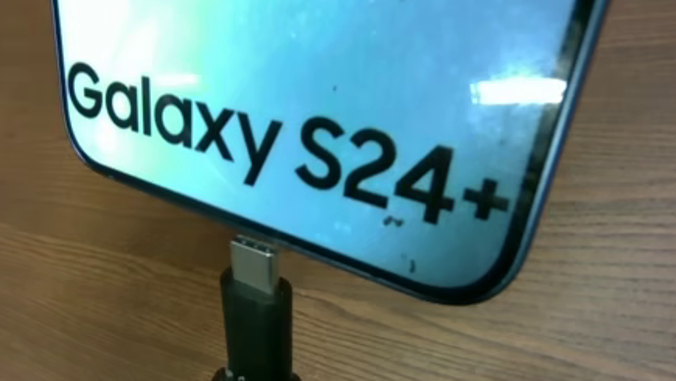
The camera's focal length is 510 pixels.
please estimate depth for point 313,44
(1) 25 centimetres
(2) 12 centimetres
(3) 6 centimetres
3
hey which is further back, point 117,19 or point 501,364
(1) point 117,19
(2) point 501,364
2
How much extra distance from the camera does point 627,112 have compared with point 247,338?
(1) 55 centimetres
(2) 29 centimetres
2
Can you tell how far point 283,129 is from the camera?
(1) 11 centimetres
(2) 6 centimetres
2
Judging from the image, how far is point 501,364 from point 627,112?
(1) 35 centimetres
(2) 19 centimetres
2
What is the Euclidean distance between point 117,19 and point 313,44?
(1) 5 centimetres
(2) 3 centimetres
2
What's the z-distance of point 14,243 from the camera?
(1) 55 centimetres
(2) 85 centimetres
1
